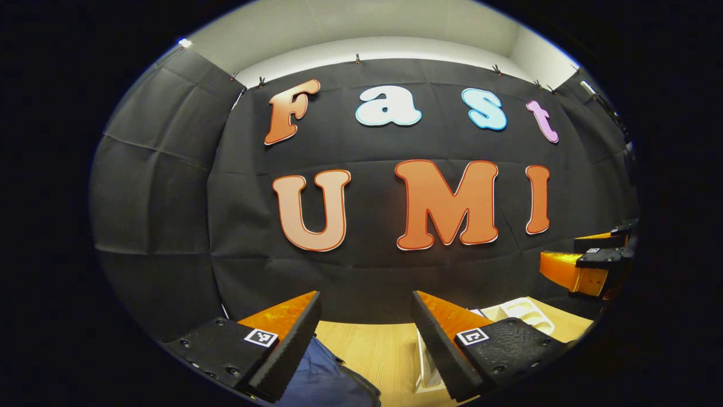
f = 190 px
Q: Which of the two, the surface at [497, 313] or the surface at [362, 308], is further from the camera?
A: the surface at [362, 308]
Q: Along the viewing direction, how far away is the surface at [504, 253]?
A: about 50.6 cm
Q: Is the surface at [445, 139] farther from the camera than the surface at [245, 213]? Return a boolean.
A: false
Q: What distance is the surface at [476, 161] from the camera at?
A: about 53.3 cm
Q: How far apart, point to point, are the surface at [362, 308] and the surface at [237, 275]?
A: about 55.5 cm
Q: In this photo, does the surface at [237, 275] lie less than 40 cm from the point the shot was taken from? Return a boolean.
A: false
